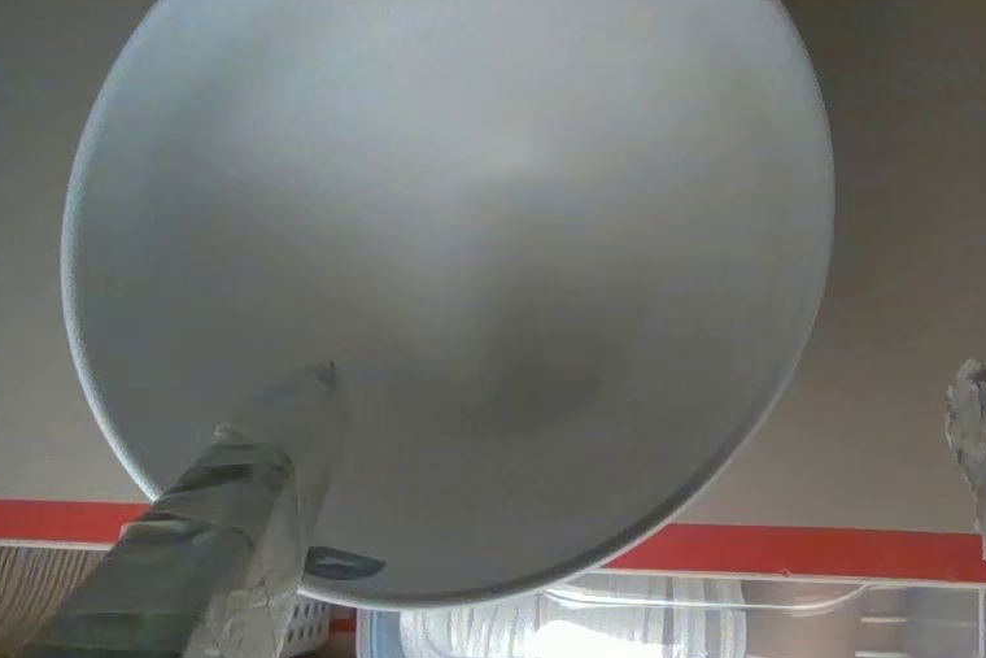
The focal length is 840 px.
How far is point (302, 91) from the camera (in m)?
0.16
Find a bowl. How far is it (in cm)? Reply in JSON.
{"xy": [448, 278], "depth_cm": 17.2}
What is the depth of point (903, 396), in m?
0.17
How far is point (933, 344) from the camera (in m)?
0.17
